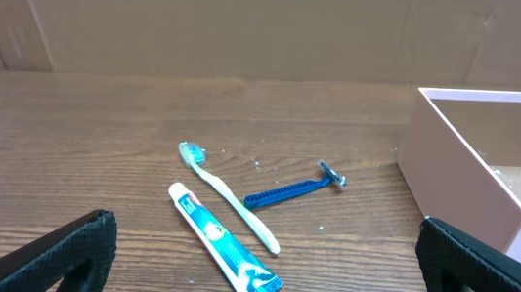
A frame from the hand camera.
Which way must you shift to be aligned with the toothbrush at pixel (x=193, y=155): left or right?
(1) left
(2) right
1
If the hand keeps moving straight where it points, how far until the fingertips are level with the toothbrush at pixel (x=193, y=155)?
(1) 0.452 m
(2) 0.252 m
2
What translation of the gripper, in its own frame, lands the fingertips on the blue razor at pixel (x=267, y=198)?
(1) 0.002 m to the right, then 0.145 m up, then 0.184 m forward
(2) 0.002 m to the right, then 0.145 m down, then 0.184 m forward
2
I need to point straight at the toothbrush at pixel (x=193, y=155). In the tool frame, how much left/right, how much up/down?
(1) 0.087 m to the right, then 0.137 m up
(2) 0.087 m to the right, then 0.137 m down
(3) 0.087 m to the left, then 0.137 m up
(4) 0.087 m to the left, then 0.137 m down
4
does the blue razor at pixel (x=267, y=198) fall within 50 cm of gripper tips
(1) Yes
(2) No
1
